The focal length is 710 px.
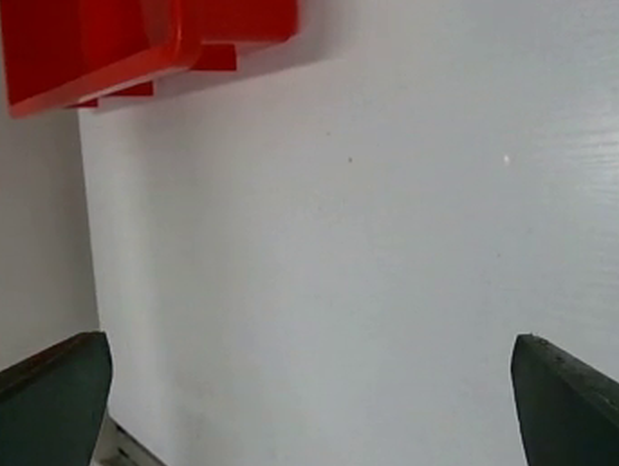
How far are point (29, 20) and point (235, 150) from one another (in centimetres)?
34.3

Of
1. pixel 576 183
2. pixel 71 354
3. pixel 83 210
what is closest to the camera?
pixel 71 354

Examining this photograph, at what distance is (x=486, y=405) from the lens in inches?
11.97

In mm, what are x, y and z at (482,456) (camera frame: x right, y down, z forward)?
(77, 99, 309)

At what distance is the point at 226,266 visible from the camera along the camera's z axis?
50.9cm

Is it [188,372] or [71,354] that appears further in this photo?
[188,372]

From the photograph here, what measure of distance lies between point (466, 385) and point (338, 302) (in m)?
0.101

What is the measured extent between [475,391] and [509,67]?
5.45 inches

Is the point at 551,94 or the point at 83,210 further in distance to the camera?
the point at 83,210

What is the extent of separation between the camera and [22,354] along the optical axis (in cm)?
81.1

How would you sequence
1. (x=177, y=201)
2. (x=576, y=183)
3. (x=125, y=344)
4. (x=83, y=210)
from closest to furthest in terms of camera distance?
(x=576, y=183)
(x=177, y=201)
(x=125, y=344)
(x=83, y=210)

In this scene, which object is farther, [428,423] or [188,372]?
[188,372]

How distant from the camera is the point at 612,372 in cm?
24.9

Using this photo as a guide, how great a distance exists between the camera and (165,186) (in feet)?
1.948

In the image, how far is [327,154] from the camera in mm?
388

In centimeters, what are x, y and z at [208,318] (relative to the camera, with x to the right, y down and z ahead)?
(-7.8, 6.6, 54.9)

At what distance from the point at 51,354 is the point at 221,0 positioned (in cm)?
27.7

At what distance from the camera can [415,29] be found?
320 mm

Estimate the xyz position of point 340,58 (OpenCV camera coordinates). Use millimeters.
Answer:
(16, -90, 369)

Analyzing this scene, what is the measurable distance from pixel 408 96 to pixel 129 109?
38.5 cm

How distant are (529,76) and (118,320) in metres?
0.576

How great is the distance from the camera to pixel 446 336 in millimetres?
322

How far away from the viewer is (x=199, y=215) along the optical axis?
54.1 centimetres
